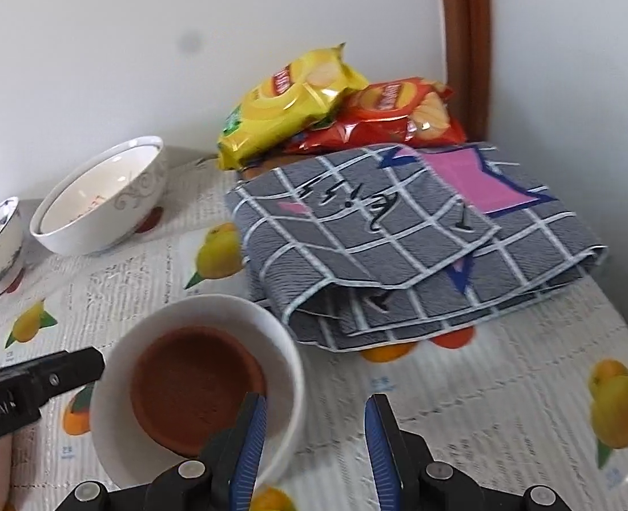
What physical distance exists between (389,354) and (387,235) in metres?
0.088

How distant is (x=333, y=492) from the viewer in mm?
160

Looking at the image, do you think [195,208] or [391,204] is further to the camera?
[195,208]

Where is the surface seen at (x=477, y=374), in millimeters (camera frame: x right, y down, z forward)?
(104, 72, 196)

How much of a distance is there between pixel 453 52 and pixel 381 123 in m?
0.255

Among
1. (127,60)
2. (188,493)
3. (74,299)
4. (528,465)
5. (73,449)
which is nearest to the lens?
(188,493)

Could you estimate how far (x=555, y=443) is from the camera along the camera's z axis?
152 mm

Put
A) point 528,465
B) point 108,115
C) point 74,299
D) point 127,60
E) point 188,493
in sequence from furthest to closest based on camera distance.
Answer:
1. point 108,115
2. point 127,60
3. point 74,299
4. point 528,465
5. point 188,493

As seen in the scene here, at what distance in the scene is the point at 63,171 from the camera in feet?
1.439

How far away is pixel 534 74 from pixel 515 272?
33.0 centimetres

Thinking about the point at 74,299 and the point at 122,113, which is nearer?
the point at 74,299

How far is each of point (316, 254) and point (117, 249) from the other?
271mm

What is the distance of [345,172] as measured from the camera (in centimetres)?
29.5

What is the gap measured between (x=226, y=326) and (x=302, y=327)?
45mm

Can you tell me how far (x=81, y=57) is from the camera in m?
0.351

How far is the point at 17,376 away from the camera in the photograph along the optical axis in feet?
0.282

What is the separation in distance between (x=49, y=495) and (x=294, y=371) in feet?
0.760

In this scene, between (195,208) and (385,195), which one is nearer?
(385,195)

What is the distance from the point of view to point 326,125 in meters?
0.374

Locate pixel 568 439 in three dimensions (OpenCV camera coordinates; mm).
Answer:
(158, 104, 151)

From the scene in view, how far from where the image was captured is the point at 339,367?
0.711 feet

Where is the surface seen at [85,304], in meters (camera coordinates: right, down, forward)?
(-0.234, 0.040, 0.302)

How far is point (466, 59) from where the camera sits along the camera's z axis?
447 mm
